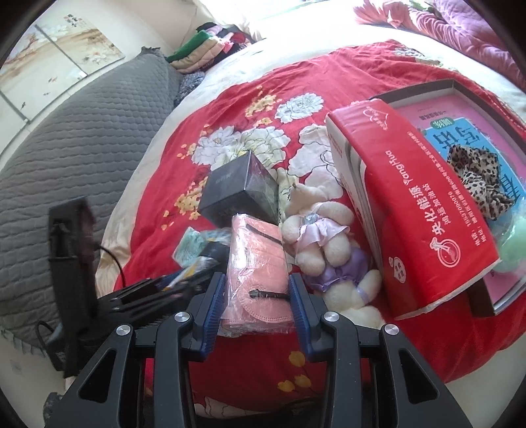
- Suppose the lens is sharp at the distance of the plush bear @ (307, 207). Is the pink pack blurry from being in front of the focus or behind the focus?
- in front of the focus
- Compared with the left side of the image, does the right side show more or less of the red carton @ (428, 233)?
- more
